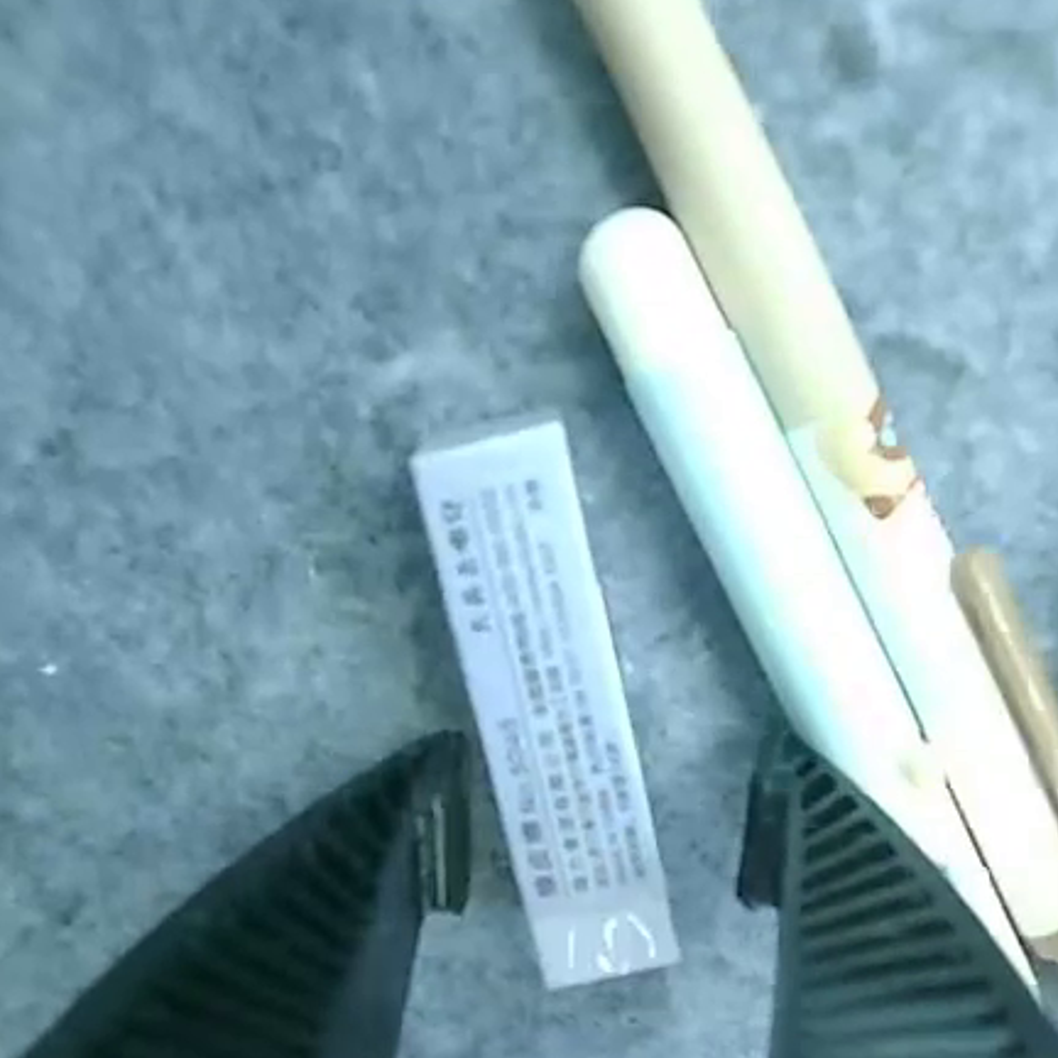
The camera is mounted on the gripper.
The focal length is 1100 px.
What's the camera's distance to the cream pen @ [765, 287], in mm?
111
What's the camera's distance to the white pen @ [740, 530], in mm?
115
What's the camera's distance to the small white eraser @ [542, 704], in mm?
124
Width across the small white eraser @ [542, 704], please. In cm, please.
1.7
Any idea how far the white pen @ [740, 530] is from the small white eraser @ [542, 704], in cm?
3.0
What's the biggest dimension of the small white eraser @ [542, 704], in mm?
66
